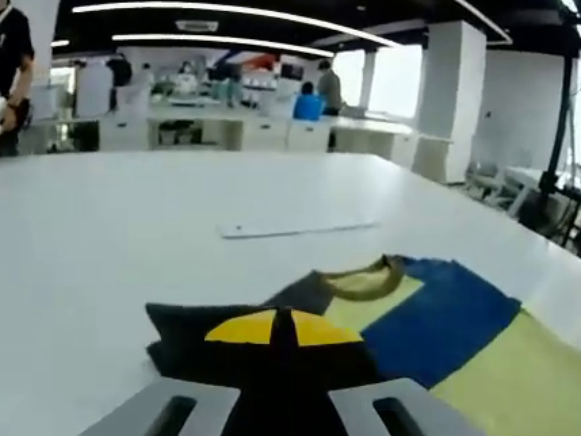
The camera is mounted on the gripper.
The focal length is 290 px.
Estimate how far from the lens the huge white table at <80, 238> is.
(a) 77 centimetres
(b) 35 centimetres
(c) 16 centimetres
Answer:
(b) 35 centimetres
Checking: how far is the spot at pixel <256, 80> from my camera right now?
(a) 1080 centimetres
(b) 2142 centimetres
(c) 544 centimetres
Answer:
(c) 544 centimetres
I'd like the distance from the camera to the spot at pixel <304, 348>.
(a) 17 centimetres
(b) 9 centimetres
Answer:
(b) 9 centimetres
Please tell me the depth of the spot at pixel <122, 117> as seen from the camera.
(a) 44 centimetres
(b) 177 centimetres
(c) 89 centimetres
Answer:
(b) 177 centimetres
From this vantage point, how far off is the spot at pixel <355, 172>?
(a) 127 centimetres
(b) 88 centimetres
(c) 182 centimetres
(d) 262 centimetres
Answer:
(b) 88 centimetres
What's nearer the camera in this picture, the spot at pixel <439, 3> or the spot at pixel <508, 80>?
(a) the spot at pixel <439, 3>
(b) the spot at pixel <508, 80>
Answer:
(a) the spot at pixel <439, 3>
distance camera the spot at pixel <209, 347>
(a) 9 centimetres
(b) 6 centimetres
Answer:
(a) 9 centimetres
